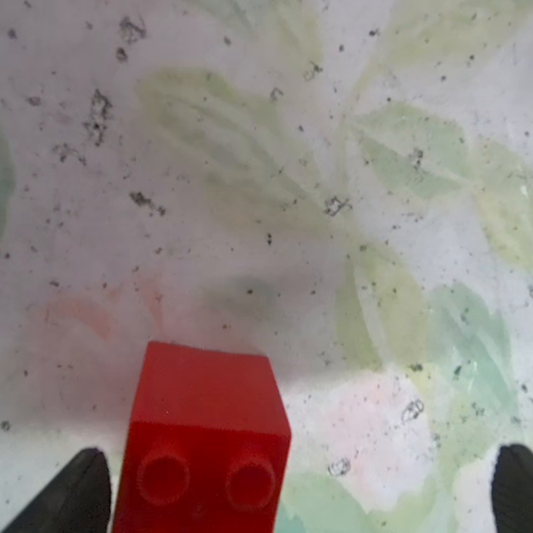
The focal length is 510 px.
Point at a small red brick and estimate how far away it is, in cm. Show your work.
Pixel: (200, 475)
Endpoints: (122, 460), (282, 488)
Apparent span = √((282 − 122)² + (488 − 460)²) = 162 px
Physical span ≈ 2.9 cm
Distance = focal length × physical span ÷ apparent span = 510 × 2.9 ÷ 162 = 9.1 cm
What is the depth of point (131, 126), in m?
0.127
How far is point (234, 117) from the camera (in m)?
0.132
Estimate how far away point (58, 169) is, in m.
0.124
